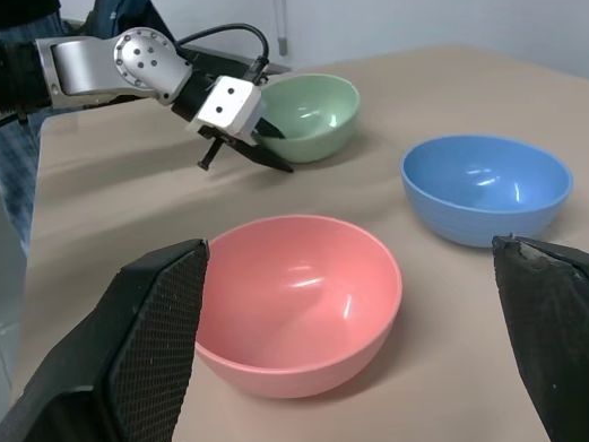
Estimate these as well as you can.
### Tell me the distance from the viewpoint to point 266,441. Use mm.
237

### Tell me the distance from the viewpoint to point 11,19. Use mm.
840

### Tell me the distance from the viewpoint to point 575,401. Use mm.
70

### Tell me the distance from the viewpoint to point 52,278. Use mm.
365

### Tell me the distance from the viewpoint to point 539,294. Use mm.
80

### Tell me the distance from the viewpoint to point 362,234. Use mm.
290

